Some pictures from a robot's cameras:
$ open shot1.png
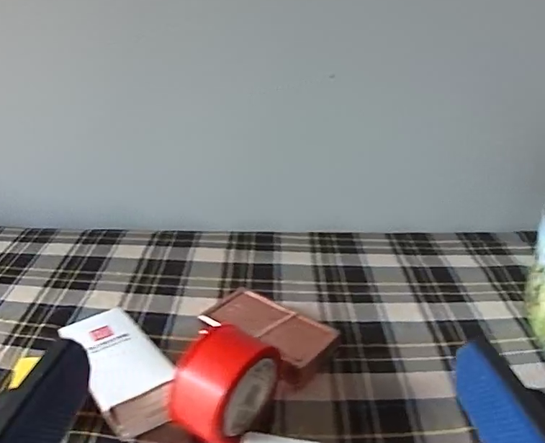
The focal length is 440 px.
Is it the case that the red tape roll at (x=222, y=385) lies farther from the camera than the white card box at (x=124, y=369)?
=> No
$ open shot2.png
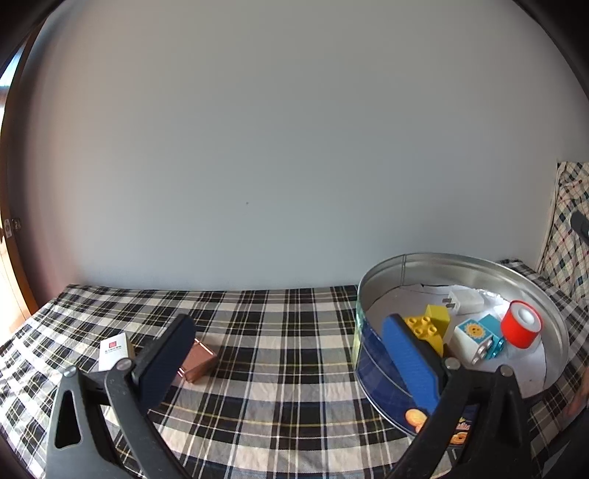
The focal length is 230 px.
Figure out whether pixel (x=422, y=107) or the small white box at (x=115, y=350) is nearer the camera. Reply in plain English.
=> The small white box at (x=115, y=350), by the look of it.
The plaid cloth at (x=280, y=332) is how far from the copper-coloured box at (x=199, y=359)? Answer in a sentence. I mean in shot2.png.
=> It's about 0.104 m.
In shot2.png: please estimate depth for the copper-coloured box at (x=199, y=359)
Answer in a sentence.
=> The copper-coloured box at (x=199, y=359) sits about 0.197 m away.
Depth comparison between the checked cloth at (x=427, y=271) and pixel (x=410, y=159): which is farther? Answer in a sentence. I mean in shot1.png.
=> The farther one is pixel (x=410, y=159).
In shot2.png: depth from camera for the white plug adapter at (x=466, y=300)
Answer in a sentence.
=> It's 0.226 m away.
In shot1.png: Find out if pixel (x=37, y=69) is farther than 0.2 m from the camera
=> Yes
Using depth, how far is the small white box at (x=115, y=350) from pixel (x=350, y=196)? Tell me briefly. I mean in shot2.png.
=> roughly 0.377 m
